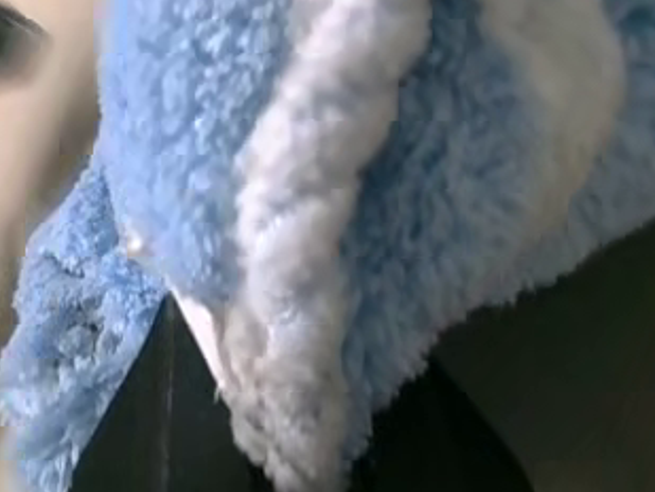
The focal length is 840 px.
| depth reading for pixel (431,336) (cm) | 6.5 |
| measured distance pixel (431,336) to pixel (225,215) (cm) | 1.8 |
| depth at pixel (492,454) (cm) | 6.5 |
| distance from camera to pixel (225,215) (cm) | 6.1 |
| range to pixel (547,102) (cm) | 6.4 |
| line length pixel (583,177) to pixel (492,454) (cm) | 2.2 |
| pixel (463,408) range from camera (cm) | 6.6 |
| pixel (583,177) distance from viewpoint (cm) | 6.9 |
